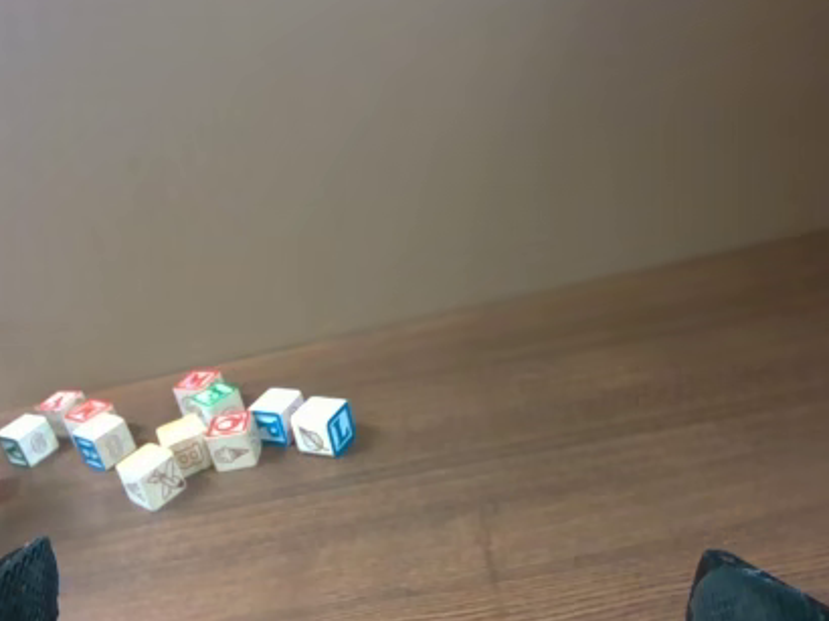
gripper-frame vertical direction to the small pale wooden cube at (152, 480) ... down
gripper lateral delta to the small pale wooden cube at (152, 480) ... left 150 millimetres
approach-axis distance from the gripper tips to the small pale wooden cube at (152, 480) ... 287 millimetres
